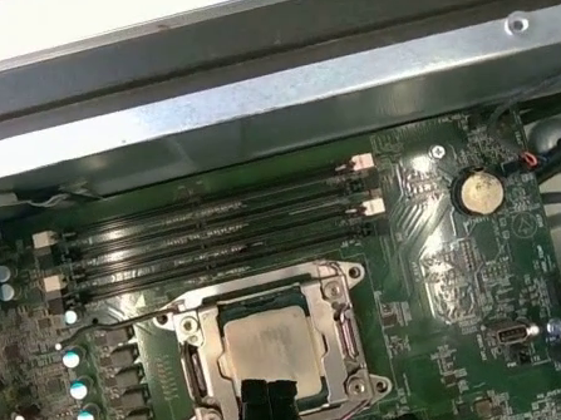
**Question:** Give me the range from the camera to the surface at [393, 344]. Reply in plain English.
**Answer:** Around 24.2 cm.

**Question:** Estimate the camera's range to the surface at [306, 305]. Reply in plain English.
**Answer:** The depth is 23.3 cm.

**Question:** What is the depth value of the surface at [129, 74]? Reply in plain English.
**Answer:** It's roughly 8.7 cm from the lens.

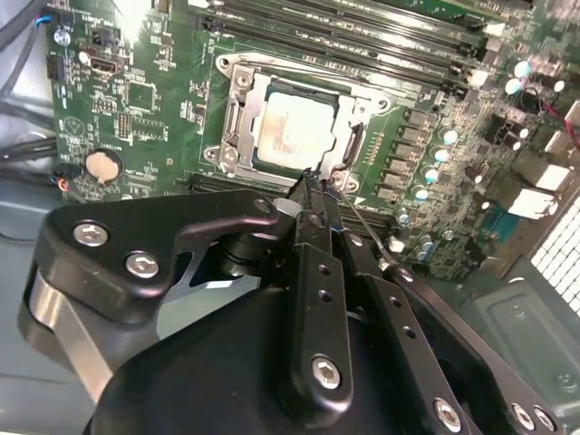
**Question:** Give me the range from the camera to the surface at [558, 54]. Reply in plain English.
**Answer:** Around 19.7 cm.

**Question:** Estimate the camera's range to the surface at [80, 369]. Reply in plain English.
**Answer:** The depth is 6.6 cm.

**Question:** What is the depth value of the surface at [299, 221]? Reply in plain English.
**Answer:** It's roughly 11.7 cm from the lens.

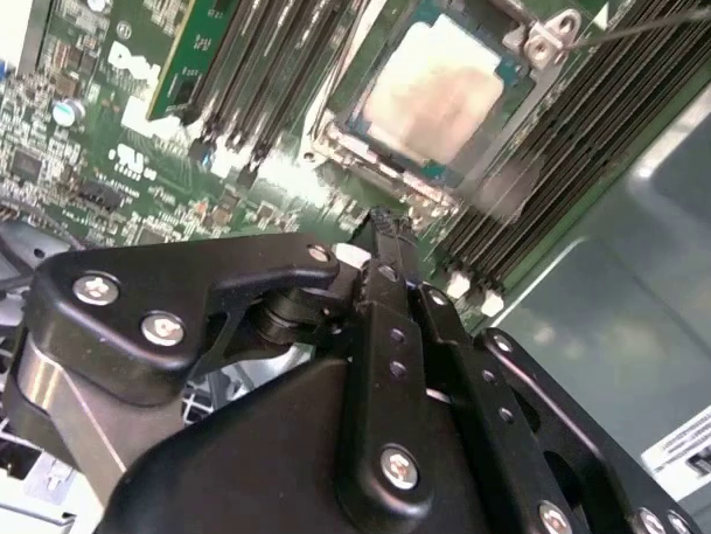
**Question:** Give me the range from the camera to the surface at [390, 451]. Reply in plain English.
**Answer:** Around 6.4 cm.

**Question:** Estimate the camera's range to the surface at [633, 139]. Reply in plain English.
**Answer:** The depth is 19.1 cm.

**Question:** What is the depth value of the surface at [604, 20]? Reply in plain English.
**Answer:** It's roughly 17.0 cm from the lens.

